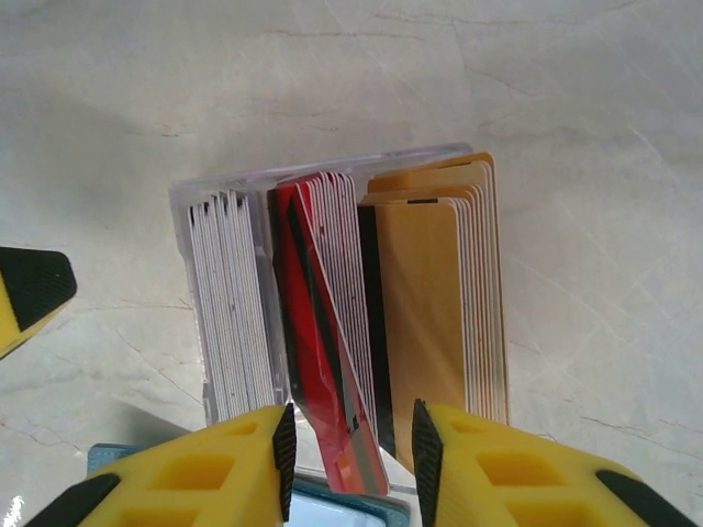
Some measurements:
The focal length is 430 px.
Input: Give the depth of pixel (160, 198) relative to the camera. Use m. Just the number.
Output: 0.200
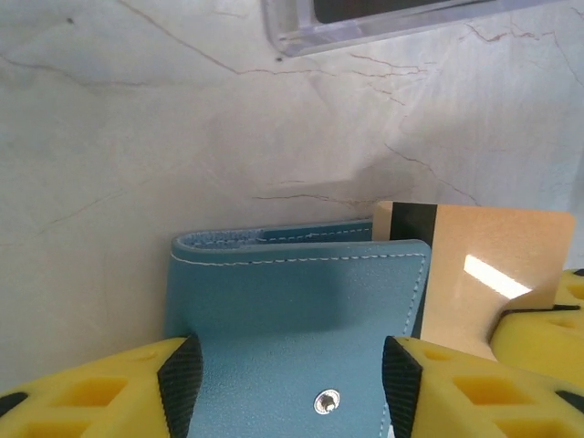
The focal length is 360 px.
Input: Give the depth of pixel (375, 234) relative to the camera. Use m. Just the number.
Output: 0.112
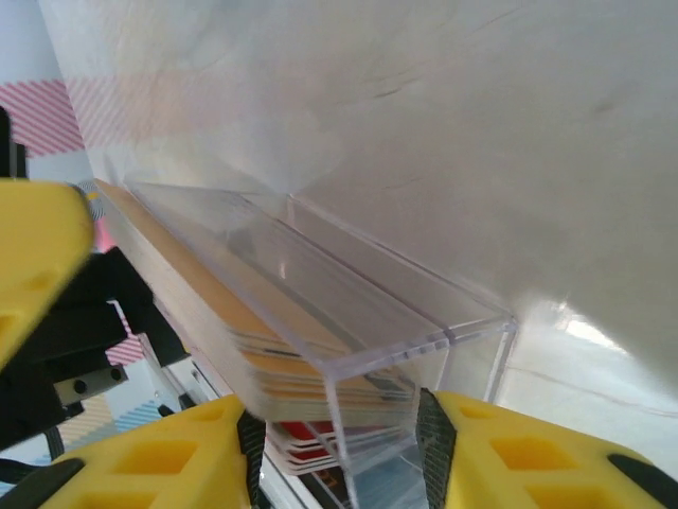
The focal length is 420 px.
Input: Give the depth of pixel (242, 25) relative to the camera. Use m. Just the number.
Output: 0.164
